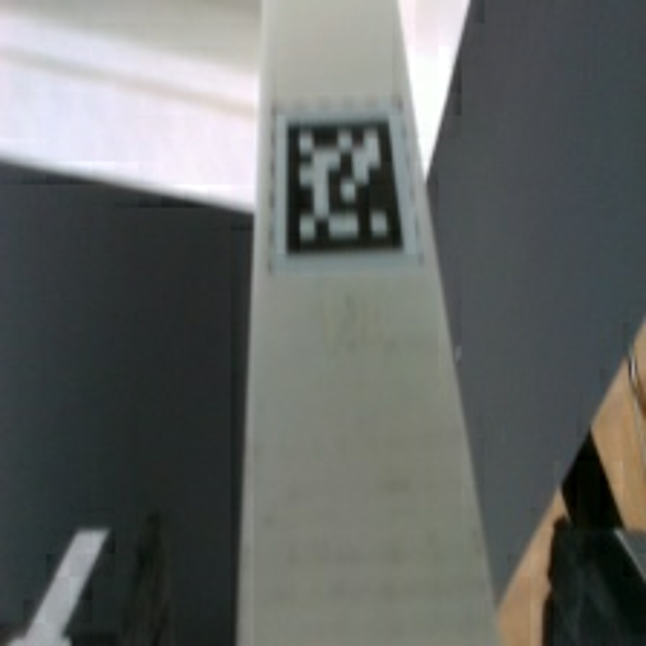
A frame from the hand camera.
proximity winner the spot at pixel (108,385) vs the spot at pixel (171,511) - The spot at pixel (108,385)
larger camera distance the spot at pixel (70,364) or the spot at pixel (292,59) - The spot at pixel (70,364)
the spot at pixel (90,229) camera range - 20.2 cm
